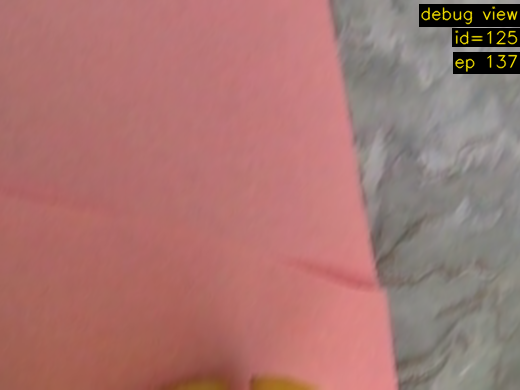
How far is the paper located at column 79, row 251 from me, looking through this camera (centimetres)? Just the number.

7.1

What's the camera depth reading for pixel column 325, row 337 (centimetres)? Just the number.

10.9

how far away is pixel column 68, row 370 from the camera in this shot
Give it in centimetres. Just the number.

7.5

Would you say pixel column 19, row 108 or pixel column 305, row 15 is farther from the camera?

pixel column 305, row 15

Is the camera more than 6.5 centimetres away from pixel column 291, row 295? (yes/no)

Yes

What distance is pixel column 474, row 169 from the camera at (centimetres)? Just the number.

13.9

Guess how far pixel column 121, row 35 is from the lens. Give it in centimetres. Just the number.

6.7

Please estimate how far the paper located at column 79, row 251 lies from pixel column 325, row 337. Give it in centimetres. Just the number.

4.8

